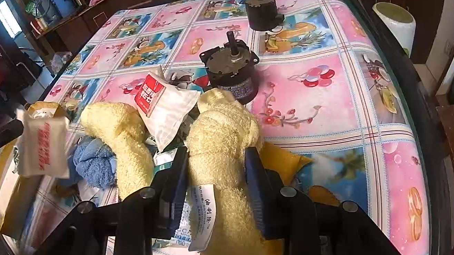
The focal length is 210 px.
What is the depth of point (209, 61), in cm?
26.6
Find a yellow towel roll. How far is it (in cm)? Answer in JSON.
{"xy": [122, 136], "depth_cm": 21.4}
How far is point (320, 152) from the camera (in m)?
0.20
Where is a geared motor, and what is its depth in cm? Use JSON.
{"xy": [232, 72], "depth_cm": 23.8}
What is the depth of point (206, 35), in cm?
42.0
